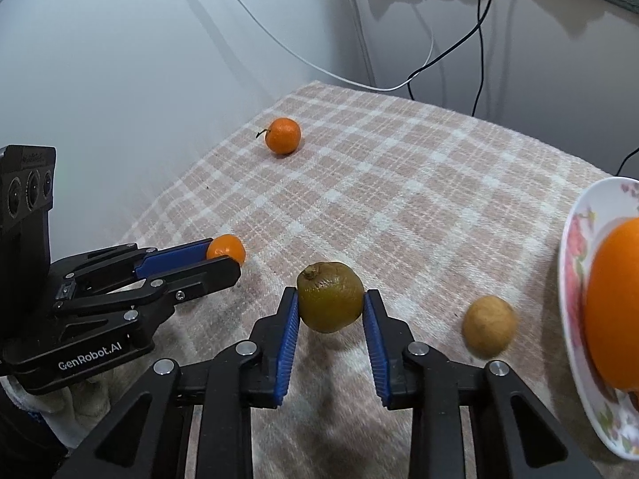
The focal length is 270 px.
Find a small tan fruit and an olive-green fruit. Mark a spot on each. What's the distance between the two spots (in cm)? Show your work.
Small tan fruit: pixel (489, 325), depth ≈ 10.2 cm
Olive-green fruit: pixel (331, 294), depth ≈ 10.9 cm
Difference in the image plane ≈ 7.3 cm
Depth difference = 10.9 − 10.2 = 0.7 cm
Distance = √(difference in the image plane² + depth difference²) = √(7.3² + 0.7²) = 7.3 cm
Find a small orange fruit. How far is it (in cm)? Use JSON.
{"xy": [226, 248], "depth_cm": 16.0}
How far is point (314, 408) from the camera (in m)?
0.118
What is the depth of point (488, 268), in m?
0.139
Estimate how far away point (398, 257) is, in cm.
16.2
